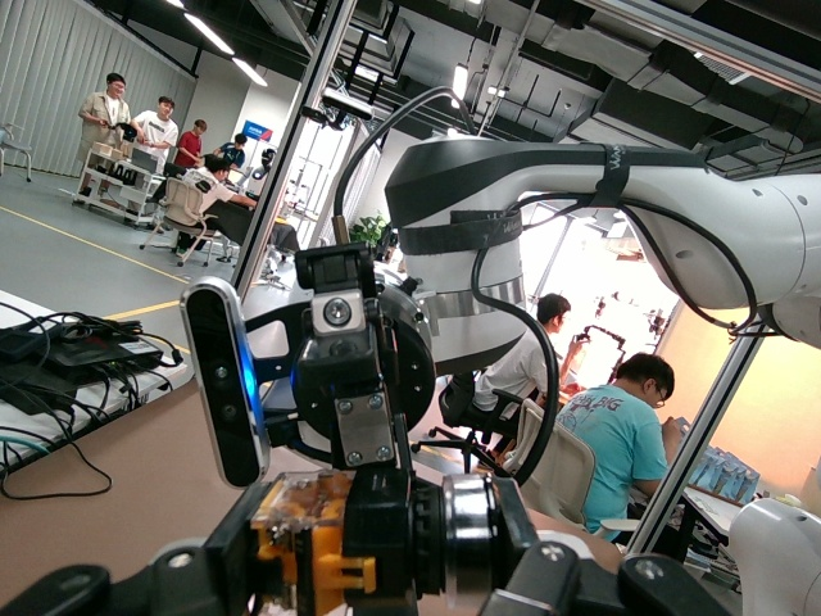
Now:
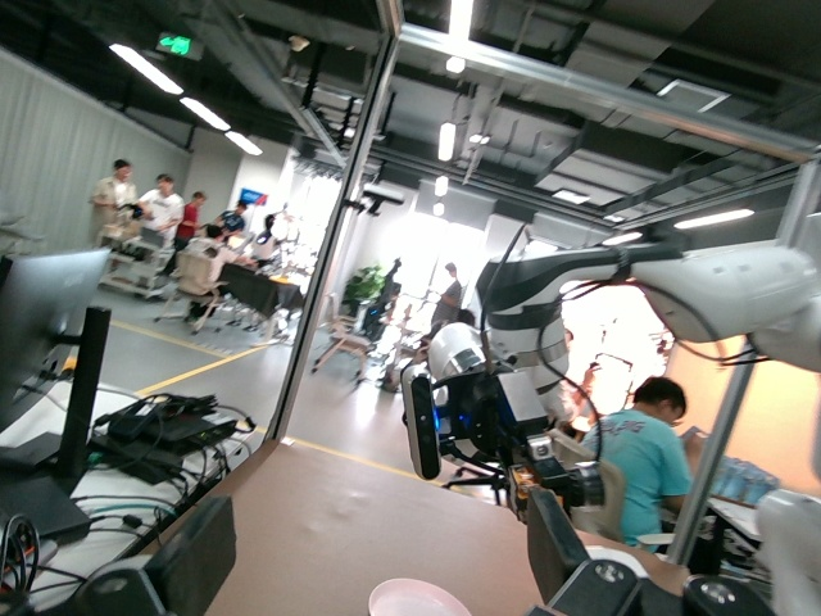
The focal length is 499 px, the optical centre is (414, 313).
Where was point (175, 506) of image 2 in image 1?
[50, 441]
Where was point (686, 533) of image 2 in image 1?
[654, 520]
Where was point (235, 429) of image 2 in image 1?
[160, 361]
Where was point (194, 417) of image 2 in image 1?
[108, 343]
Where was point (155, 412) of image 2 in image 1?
[54, 332]
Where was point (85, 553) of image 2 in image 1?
out of view
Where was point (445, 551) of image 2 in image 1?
hidden
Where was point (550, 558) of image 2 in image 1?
on the gripper
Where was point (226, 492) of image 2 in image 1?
[123, 430]
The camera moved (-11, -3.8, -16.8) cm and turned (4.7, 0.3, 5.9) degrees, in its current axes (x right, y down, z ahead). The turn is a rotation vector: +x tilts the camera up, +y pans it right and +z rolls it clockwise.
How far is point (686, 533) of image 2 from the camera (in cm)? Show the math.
In image 1: (654, 520)
Lens distortion: small
Corrected for the turn = (654, 520) rotated by (-4.7, -0.3, -5.9) degrees = (682, 542)
Parallax in y = 542 - 533 = 9 px, too small to triangulate
Depth: about 141.6 cm
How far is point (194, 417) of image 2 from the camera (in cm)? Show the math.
In image 1: (108, 343)
Lens distortion: small
Corrected for the turn = (108, 343) rotated by (-4.7, -0.3, -5.9) degrees = (108, 416)
Parallax in x = 108 - 194 = -86 px
Pixels from centre = 108 - 414 = -306 px
Depth = (focal length * move right - pixels from centre * move ahead) / parallax = (499 * (-11) - (-306) * (-16.8)) / (-86) = (-5489 - 5140.8) / (-86) = -10629.8 / (-86) = 123.6 cm
